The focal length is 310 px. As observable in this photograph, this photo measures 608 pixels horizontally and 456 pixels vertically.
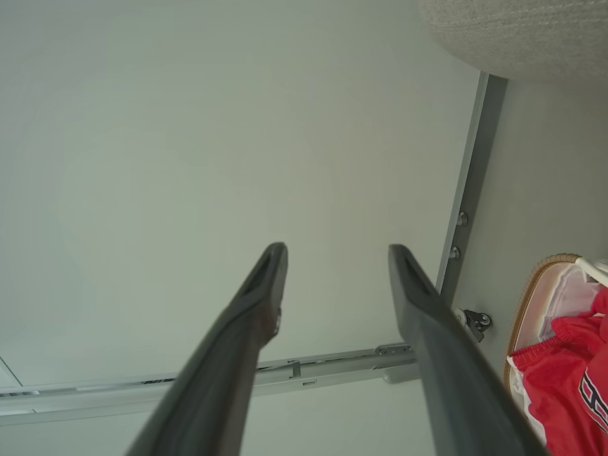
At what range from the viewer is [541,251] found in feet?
1.777

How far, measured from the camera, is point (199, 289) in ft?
2.452

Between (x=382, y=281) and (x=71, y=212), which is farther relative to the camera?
(x=382, y=281)

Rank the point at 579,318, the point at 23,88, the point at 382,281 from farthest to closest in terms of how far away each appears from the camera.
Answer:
1. the point at 382,281
2. the point at 23,88
3. the point at 579,318

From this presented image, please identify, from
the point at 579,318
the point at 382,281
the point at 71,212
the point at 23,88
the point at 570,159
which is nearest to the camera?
the point at 579,318

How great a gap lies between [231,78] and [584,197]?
0.618 meters

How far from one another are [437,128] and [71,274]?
83.3cm

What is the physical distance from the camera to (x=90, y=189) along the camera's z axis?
0.610m

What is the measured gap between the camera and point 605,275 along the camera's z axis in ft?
0.896

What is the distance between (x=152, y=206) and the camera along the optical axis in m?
0.641

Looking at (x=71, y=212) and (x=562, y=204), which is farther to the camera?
(x=71, y=212)

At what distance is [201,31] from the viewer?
515 millimetres

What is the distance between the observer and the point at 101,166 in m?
0.594

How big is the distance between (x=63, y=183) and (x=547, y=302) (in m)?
0.836

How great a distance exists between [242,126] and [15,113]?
0.378 meters

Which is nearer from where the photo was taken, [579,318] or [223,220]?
[579,318]

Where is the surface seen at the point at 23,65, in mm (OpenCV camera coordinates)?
(-454, -263, 507)

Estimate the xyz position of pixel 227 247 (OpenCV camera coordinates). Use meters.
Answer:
(-0.170, 0.043, 0.705)

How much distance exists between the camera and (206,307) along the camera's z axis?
2.535 ft

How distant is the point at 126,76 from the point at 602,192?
2.558 ft

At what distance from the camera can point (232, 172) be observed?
2.062 feet

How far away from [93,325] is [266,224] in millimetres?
487

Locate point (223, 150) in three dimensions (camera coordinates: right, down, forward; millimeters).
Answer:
(-154, -149, 607)
